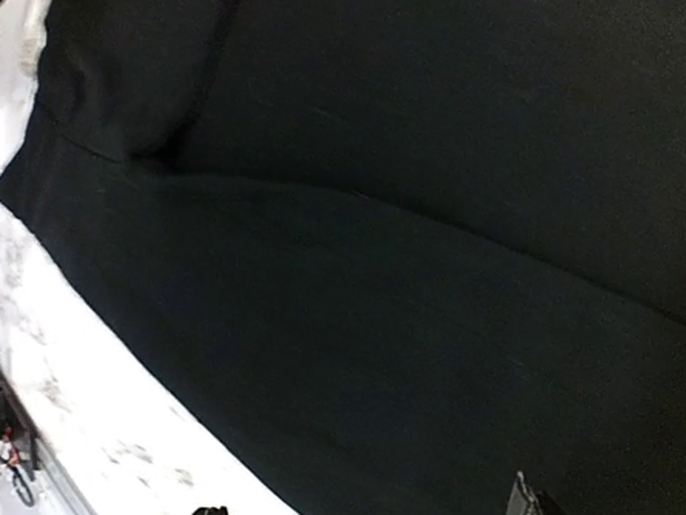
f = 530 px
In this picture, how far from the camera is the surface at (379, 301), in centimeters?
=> 17.4
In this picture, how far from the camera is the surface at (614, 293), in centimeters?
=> 12.5
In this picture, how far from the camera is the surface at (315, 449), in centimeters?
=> 19.3
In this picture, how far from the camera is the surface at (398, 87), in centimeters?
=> 16.8
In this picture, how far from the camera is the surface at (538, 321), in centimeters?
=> 13.9
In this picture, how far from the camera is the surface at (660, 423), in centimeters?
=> 11.6
